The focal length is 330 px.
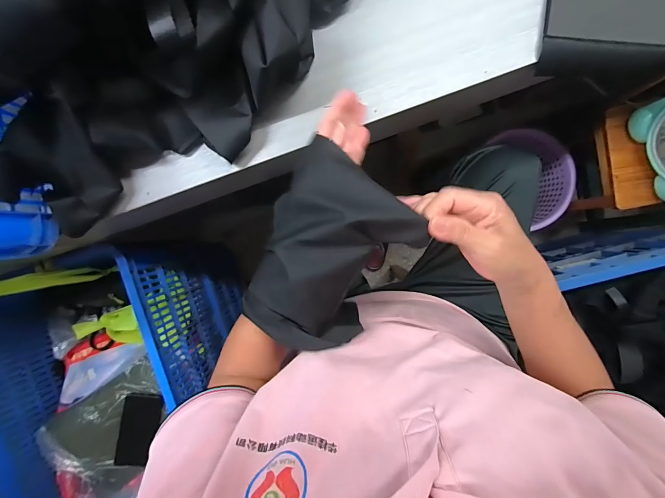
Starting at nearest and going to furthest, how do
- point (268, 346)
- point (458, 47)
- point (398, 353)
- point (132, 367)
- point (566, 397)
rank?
point (566, 397), point (398, 353), point (268, 346), point (458, 47), point (132, 367)

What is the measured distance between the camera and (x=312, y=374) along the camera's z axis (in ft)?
1.03

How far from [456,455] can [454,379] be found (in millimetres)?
82

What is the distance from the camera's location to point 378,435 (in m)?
0.26

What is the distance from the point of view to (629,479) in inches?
8.12

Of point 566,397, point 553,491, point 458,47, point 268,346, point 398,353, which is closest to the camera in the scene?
point 553,491

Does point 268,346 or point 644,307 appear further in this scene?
point 644,307

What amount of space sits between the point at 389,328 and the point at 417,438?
165 millimetres

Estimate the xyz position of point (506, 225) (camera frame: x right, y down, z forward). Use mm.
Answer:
(154, -21, 290)

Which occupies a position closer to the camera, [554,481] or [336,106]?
[554,481]

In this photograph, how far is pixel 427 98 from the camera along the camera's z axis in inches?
17.25

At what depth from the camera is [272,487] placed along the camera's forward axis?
21.6 centimetres

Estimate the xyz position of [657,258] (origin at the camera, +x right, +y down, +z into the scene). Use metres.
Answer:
(0.674, 0.020, 0.677)

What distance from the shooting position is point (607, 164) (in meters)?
0.72

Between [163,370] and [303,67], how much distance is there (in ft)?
1.93

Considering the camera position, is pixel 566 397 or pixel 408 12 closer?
pixel 566 397

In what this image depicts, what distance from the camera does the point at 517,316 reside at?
36.7cm

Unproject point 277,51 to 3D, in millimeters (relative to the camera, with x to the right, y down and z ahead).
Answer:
(-59, -211, 348)

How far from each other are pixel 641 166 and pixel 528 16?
497 millimetres

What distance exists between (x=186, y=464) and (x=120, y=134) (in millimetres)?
385

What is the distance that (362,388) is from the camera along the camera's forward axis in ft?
1.00

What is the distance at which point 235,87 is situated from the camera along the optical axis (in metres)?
0.40

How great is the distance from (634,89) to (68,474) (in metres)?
1.43
